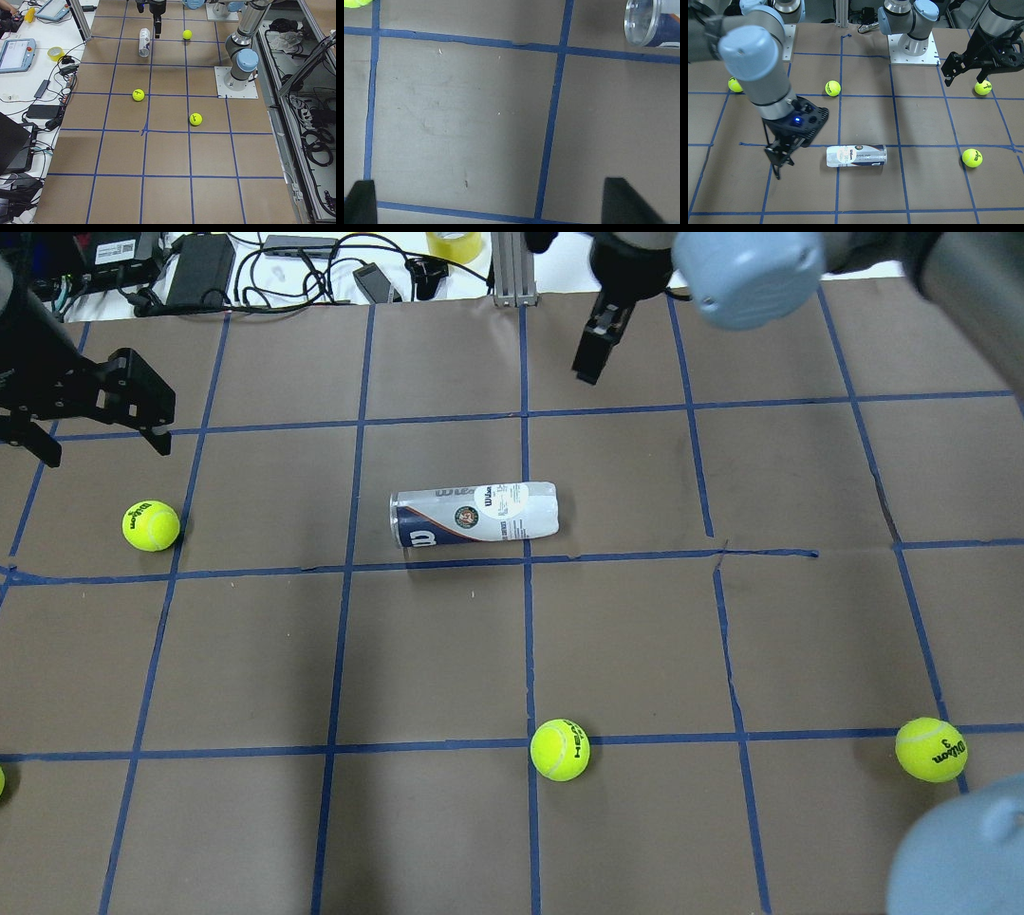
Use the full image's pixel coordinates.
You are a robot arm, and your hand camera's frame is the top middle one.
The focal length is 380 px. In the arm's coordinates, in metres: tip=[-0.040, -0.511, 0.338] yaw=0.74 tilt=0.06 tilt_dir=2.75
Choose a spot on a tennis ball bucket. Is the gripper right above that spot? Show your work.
Tennis ball bucket: at (673, 25)
Going straight down, the gripper lands at: (483, 85)
Offset right in the image ≈ 0.198 m
Offset up in the image ≈ 0.071 m
Image right, in the arm's axes = (cos(yaw), sin(yaw)) = (cos(0.74), sin(0.74)) = (0.738, 0.674)
Image up, in the arm's axes = (-sin(yaw), cos(yaw)) = (-0.674, 0.738)
Move = offset right * image right + offset up * image up = 0.198 * (0.738, 0.674) + 0.071 * (-0.674, 0.738) = (0.098, 0.186) m
Target = tip + move = (-0.040, -0.511) + (0.098, 0.186) = (0.058, -0.325) m
Distance to move = sqrt(0.098^2 + 0.186^2) = 0.210 m
Lined up (within 0.02 m)? 0.210 >= 0.02, so no
